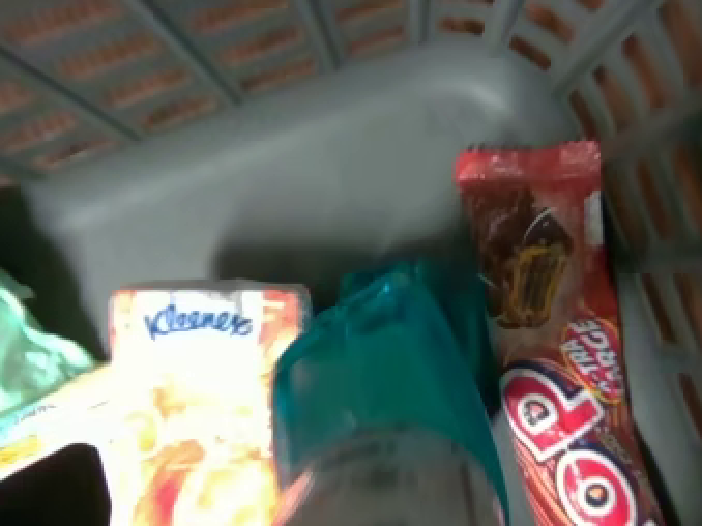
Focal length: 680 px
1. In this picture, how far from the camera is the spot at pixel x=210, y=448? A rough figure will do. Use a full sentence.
Along the camera's viewing axis, the spot at pixel x=210, y=448 is 0.19 m out.
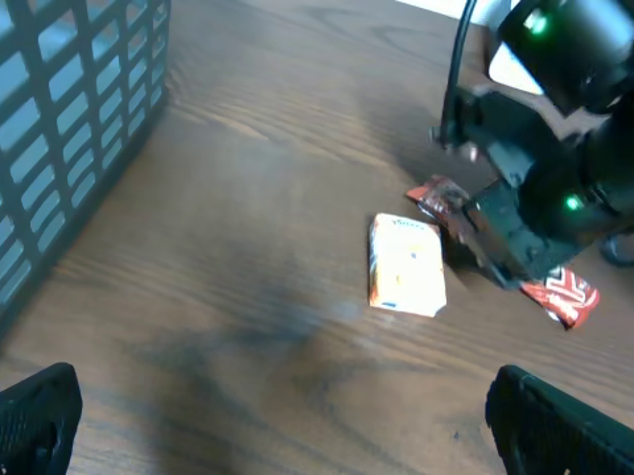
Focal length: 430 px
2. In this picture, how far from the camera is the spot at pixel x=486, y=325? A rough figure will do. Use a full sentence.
Along the camera's viewing axis, the spot at pixel x=486, y=325 is 0.35 m out.
